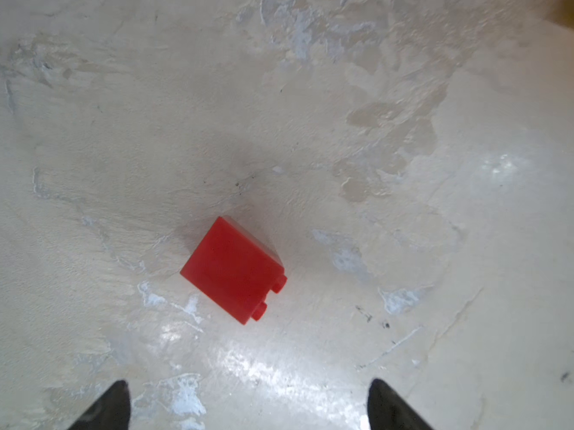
**Tell me if the tool tip is pointed at the red brick with no more than 3 cm of miss. True or false?**
True

**How far to go forward till I'm level with the red brick (cm)?**
I'd say 4.9 cm.

